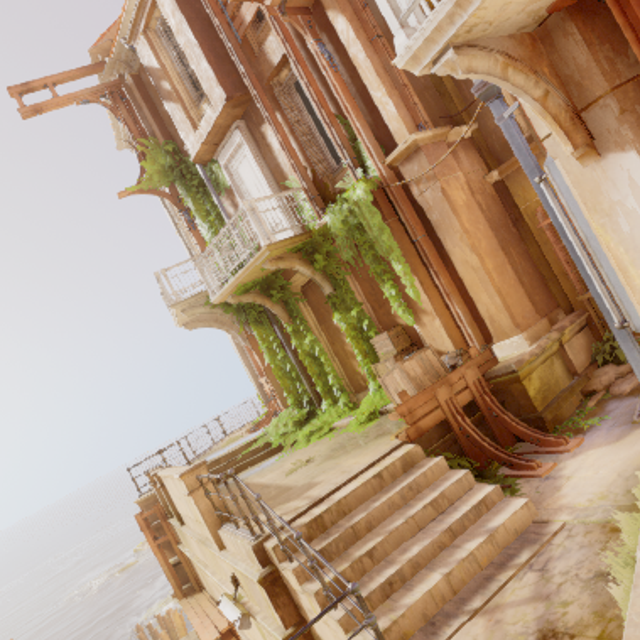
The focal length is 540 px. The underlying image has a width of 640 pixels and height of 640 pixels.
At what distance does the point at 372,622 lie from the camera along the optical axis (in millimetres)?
5177

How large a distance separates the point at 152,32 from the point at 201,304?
7675 millimetres

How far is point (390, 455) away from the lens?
8561 mm

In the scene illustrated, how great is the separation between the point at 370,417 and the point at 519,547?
640cm

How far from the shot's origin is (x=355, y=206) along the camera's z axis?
11359 mm

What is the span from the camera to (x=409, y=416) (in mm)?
8733

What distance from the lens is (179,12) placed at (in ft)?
44.9

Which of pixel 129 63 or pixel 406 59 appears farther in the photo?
pixel 129 63

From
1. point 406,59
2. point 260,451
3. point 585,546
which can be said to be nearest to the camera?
point 406,59

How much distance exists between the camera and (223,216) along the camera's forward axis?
53.0 ft

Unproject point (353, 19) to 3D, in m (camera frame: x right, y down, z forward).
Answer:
(0.68, -5.78, 10.35)

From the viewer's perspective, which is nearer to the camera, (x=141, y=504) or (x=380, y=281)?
(x=380, y=281)

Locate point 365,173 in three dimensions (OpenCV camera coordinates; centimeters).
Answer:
(100, -312, 1140)

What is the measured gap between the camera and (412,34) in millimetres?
3725

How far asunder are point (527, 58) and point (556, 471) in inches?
226

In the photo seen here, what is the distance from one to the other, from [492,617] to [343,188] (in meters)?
9.39

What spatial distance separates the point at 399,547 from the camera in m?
6.80

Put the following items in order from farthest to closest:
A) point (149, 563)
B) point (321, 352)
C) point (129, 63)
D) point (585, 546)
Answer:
1. point (149, 563)
2. point (129, 63)
3. point (321, 352)
4. point (585, 546)

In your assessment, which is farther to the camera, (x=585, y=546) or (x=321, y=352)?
(x=321, y=352)

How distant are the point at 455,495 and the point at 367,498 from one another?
4.25ft

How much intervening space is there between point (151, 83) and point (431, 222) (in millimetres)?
11271

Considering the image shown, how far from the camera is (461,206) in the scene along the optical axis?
9.99m

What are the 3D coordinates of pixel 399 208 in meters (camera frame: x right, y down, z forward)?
(1.64, -2.27, 10.88)
